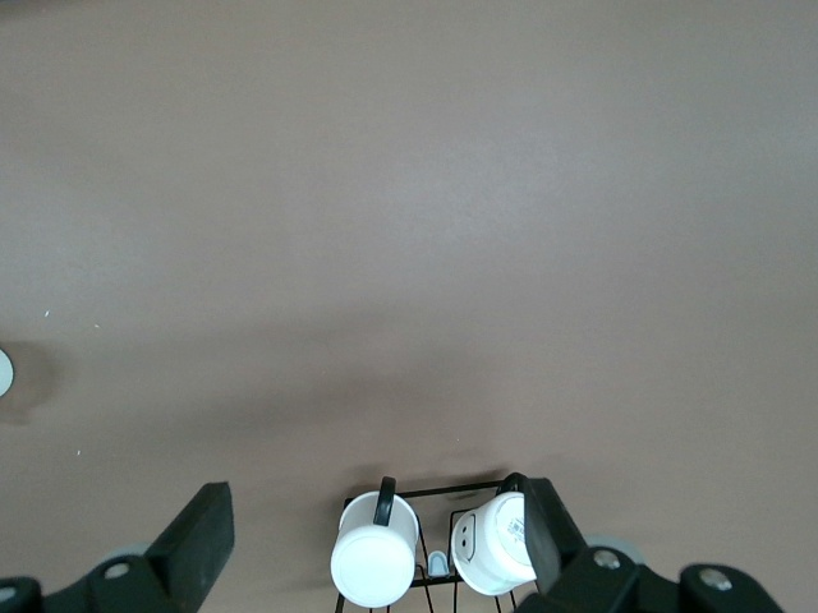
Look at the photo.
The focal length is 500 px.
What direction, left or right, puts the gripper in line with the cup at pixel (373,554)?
Left
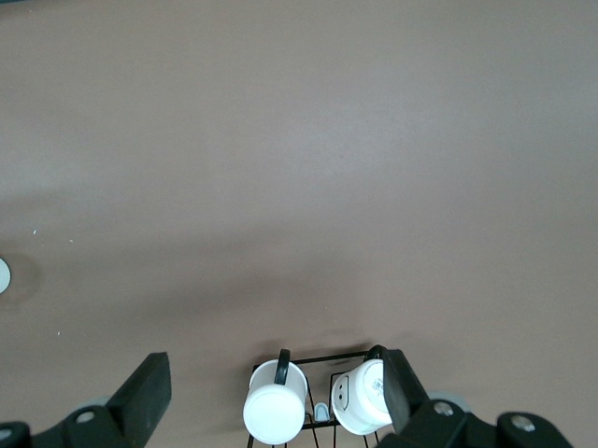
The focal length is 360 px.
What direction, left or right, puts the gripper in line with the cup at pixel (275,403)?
Left
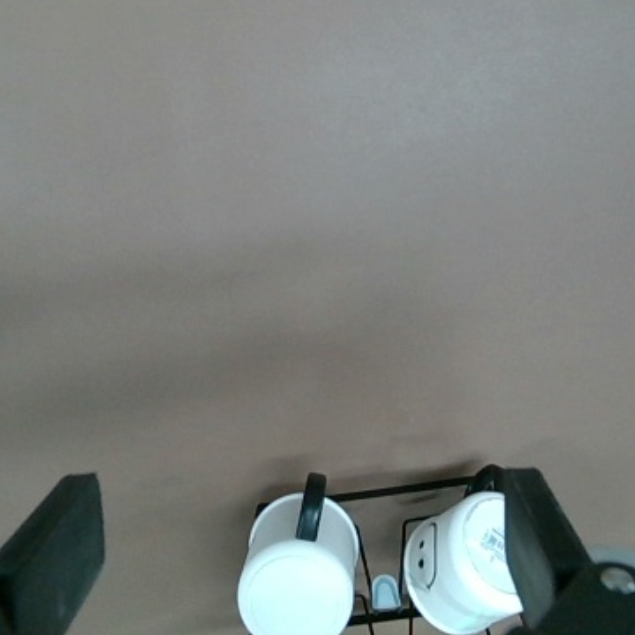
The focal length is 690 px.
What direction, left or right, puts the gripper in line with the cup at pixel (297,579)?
Left
